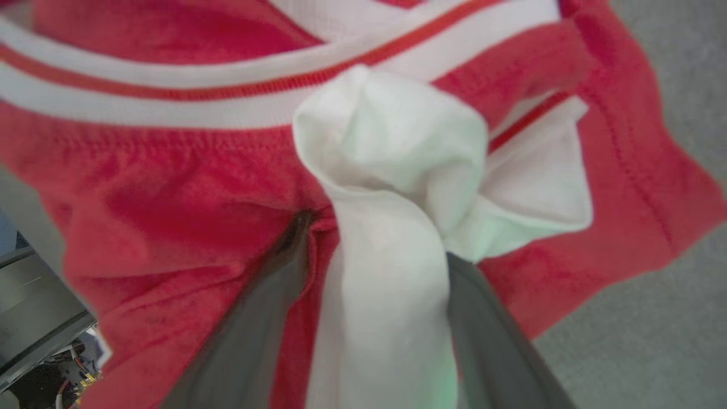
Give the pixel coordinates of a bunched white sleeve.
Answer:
[391,142]

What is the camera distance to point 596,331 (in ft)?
0.398

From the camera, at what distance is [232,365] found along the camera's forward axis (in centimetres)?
5.9

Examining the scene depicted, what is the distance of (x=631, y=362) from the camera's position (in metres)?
0.126

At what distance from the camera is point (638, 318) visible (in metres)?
0.119

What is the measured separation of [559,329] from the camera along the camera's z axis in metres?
0.122

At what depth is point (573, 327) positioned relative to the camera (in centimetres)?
12.1

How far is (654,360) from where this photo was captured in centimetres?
12.5

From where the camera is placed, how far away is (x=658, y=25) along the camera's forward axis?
0.292 feet
